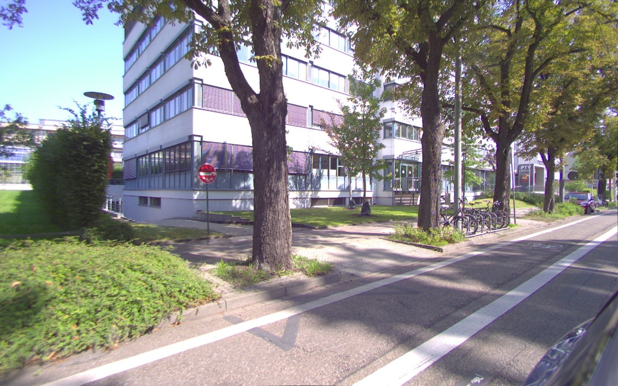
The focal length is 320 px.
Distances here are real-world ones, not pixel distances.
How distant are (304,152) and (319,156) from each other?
1.43 m

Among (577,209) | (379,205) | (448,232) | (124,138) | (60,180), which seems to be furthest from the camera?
(124,138)

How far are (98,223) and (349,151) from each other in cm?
1255

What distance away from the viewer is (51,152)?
26.8 feet

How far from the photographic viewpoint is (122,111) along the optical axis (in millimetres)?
30430

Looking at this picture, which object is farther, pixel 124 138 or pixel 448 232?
pixel 124 138

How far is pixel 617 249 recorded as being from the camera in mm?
7957

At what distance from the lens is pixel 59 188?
8.42 meters

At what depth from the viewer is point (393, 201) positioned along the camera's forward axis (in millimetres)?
26395

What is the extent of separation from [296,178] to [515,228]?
13.2 m

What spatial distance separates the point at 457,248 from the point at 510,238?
279 centimetres

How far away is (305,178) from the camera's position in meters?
22.5

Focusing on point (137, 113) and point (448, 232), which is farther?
point (137, 113)

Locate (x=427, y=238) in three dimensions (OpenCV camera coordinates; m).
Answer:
(3.57, 1.39, 9.32)

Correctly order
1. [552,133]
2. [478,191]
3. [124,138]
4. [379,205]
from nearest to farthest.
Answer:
[552,133] < [379,205] < [124,138] < [478,191]

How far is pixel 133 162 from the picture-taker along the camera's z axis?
2720cm

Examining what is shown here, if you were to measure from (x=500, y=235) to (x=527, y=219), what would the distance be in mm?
7276

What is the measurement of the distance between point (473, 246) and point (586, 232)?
5.62m

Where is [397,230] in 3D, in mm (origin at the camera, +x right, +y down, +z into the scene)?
(2880, 1236, 9888)

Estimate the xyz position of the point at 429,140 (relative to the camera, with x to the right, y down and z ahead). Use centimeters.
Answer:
(377, -143, 969)

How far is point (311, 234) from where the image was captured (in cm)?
1068

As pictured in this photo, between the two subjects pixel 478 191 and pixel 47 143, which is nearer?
pixel 47 143

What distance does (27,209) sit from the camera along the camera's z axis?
50.7 feet
